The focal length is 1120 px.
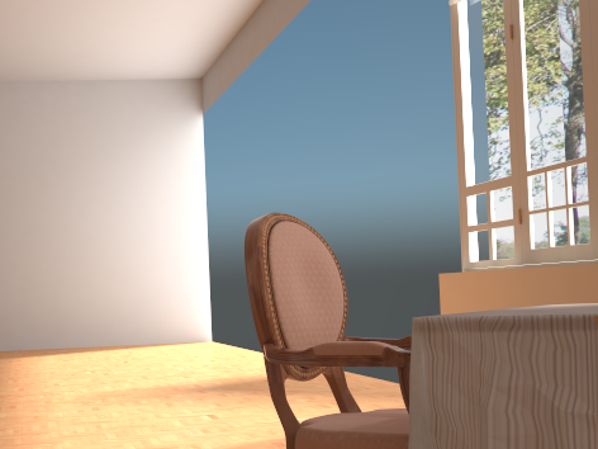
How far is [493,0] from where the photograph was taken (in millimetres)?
6516

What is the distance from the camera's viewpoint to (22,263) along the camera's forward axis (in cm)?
1633

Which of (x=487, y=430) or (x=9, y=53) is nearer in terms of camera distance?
(x=487, y=430)

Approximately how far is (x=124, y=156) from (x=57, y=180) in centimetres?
107

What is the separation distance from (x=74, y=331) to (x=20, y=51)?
4318 millimetres

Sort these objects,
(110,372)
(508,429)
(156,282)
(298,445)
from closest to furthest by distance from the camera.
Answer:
(508,429) → (298,445) → (110,372) → (156,282)

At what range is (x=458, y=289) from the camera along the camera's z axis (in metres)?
6.69

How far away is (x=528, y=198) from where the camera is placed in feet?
20.1

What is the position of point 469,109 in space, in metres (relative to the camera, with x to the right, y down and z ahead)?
(1.01, -0.68, 6.89)

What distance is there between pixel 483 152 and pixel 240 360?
5.84 metres

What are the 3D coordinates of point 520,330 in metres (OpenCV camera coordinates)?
(0.39, 0.19, 2.04)

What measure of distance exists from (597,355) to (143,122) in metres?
15.3

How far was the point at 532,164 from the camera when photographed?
19.9 feet

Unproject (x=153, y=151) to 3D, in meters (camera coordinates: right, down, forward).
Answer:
(-2.19, -1.10, 16.90)

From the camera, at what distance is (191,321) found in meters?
16.9

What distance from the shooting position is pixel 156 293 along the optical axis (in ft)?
55.0

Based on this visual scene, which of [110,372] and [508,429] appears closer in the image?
[508,429]

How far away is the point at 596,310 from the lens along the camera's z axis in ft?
7.18

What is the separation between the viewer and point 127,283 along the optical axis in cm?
1669

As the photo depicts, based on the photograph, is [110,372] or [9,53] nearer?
[110,372]

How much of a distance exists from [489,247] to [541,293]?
39.1 inches

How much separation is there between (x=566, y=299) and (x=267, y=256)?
3.03 meters

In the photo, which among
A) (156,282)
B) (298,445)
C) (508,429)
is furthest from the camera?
(156,282)
